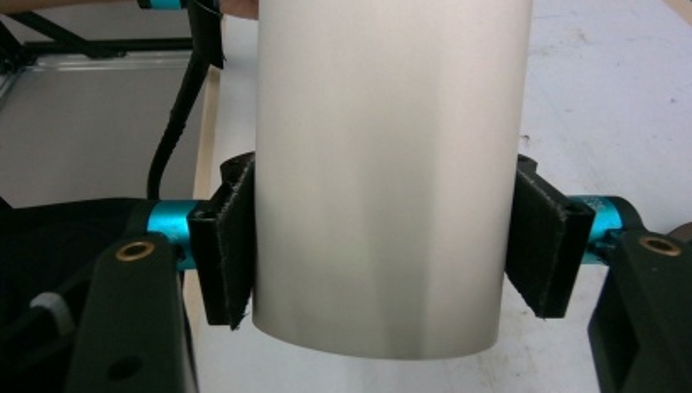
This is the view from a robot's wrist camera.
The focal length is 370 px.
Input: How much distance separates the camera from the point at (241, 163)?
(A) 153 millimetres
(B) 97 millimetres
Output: B
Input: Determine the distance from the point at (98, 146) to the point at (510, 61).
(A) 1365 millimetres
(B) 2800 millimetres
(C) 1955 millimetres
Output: A
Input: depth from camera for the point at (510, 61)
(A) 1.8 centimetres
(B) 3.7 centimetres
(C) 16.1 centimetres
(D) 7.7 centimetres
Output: D
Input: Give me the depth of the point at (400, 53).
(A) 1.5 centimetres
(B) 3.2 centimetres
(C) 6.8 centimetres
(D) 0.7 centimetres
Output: C
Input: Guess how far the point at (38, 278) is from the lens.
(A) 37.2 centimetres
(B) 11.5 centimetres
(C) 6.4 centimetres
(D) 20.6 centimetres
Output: A
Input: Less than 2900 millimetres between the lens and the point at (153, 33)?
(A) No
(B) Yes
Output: B
